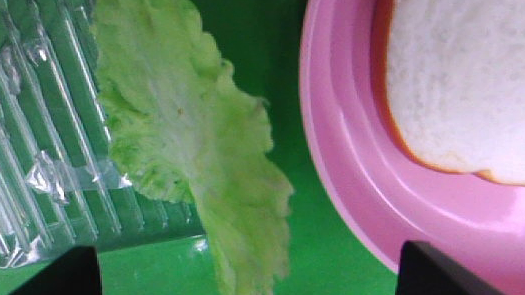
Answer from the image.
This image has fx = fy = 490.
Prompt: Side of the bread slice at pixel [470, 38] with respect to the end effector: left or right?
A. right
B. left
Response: A. right

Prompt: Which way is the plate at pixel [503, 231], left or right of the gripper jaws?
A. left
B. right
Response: B. right

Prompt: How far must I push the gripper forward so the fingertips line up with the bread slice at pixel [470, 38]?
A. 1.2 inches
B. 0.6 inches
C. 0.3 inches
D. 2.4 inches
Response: D. 2.4 inches

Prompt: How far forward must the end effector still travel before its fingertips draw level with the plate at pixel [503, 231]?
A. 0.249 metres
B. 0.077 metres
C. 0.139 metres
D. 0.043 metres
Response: B. 0.077 metres

